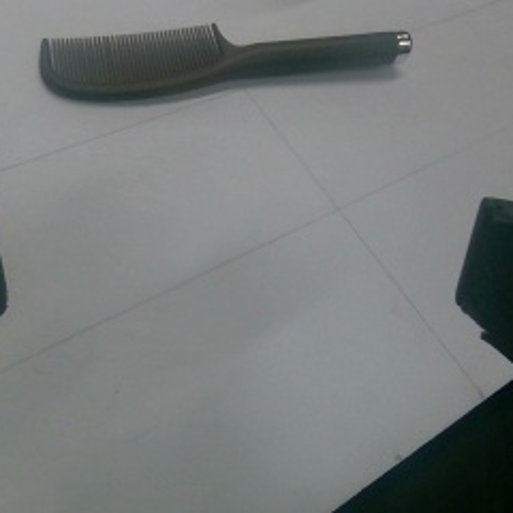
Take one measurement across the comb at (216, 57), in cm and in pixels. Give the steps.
Actual span ≈ 21.5 cm
Edges: (41, 73), (412, 40)
Span in the image = √((412 - 41)² + (73 - 40)²) = 372 px
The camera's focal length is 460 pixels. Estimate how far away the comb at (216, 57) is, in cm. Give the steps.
Distance from the camera = focal length · actual span / span in the image = 460 · 21.5 / 372 = 26.6 cm
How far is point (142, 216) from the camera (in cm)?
21.9
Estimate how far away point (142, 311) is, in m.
0.197
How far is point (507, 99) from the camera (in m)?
0.287
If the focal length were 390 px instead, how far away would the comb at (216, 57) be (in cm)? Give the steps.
Distance from the camera = focal length · actual span / span in the image = 390 · 21.5 / 372 = 22.5 cm
